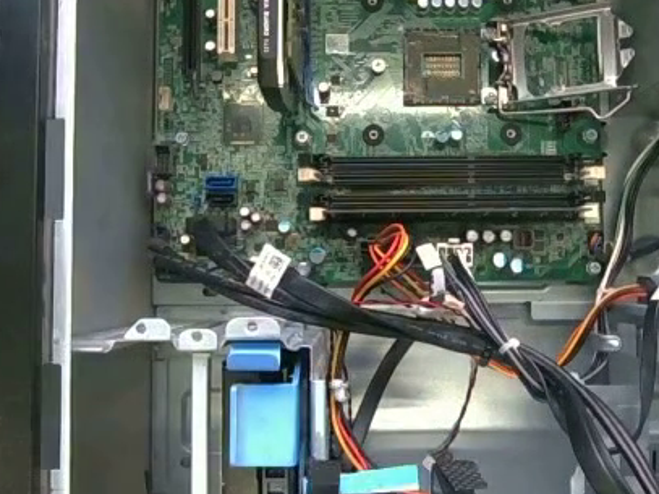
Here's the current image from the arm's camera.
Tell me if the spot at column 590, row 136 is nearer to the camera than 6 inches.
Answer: no
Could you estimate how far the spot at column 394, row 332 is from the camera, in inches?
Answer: 11.3 inches
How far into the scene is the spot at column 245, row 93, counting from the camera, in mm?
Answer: 355 millimetres
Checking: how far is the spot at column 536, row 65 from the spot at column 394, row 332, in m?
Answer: 0.173 metres
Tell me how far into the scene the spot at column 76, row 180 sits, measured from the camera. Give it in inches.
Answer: 9.1 inches
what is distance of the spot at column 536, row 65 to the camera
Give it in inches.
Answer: 13.7 inches
